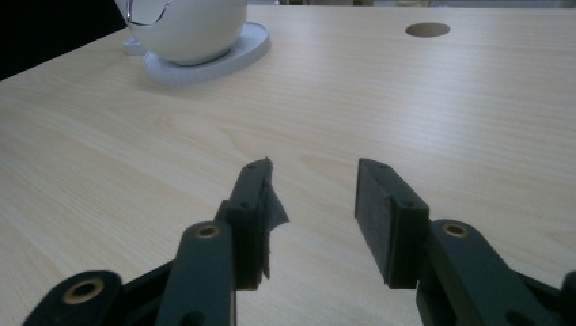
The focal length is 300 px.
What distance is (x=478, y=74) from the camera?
10.39 inches

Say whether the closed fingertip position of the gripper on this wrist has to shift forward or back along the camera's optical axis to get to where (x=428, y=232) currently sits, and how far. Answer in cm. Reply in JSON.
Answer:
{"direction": "back", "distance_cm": 4.0}

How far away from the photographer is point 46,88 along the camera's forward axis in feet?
1.33

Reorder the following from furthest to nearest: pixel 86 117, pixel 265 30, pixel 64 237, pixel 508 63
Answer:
pixel 265 30
pixel 86 117
pixel 508 63
pixel 64 237

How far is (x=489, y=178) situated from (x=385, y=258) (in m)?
0.14

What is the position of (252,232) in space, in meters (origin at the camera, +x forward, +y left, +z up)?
(0.073, 0.009, -0.017)

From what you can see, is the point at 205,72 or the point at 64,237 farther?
the point at 205,72

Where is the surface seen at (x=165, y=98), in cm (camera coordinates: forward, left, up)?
(32.7, 13.5, 7.3)

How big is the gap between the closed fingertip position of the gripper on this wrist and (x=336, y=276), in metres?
0.07

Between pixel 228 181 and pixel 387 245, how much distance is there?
0.15 meters

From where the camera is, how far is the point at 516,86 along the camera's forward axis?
0.796 feet

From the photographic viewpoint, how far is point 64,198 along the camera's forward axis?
232 mm

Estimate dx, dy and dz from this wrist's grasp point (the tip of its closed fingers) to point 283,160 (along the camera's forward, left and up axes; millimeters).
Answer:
(110, 12, 10)

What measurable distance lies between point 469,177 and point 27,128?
0.43m

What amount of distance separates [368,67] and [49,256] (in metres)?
0.31

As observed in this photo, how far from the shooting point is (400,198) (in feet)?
0.25

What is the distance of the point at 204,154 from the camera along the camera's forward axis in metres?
0.24

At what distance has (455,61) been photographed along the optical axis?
285 millimetres

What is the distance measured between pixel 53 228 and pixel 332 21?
39.5 cm

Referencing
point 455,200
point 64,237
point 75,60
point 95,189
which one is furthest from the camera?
point 75,60

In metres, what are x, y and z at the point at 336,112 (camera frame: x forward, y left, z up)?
(0.256, -0.043, 0.045)

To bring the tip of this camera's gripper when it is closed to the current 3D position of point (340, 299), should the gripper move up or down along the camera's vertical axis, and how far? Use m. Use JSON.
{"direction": "down", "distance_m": 0.059}

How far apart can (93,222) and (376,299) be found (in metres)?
0.20

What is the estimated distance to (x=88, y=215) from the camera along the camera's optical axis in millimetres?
215

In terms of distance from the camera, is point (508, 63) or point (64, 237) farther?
point (508, 63)

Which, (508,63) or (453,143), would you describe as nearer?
(453,143)

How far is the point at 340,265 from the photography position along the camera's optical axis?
6.20 inches
